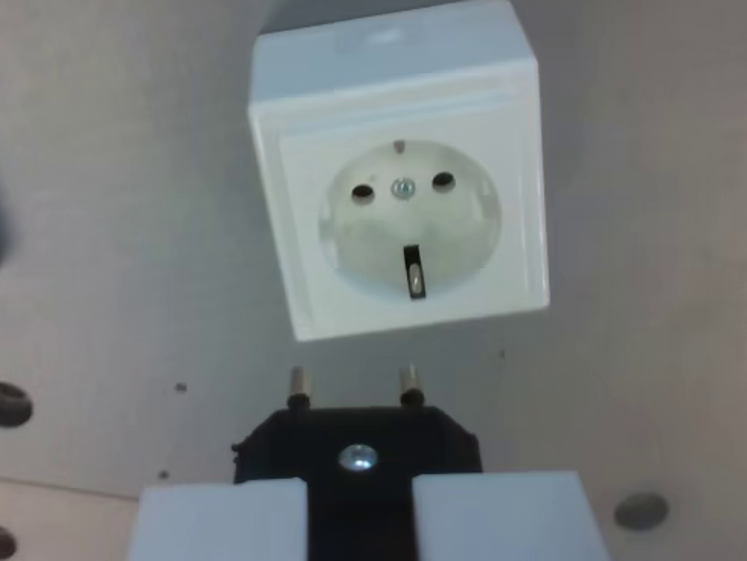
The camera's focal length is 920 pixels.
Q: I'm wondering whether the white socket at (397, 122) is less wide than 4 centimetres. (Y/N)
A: N
